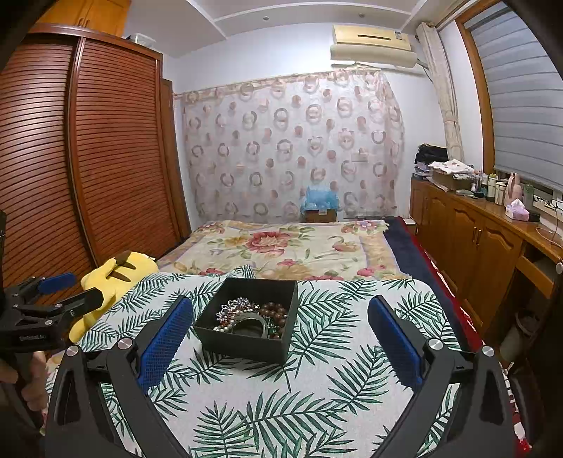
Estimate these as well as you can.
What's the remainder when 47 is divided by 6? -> It's 5
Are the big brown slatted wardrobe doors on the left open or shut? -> They're shut
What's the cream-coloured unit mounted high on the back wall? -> It's an air conditioner.
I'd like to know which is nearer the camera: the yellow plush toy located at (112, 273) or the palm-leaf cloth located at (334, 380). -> The palm-leaf cloth.
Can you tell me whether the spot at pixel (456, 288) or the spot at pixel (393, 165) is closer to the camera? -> The spot at pixel (456, 288).
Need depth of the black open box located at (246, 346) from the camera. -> 10.0 inches.
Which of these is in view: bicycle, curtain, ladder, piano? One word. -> Curtain
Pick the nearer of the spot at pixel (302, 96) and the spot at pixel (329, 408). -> The spot at pixel (329, 408).
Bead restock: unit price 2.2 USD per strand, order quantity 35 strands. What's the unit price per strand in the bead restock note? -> The unit price is 2.2 USD per strand.
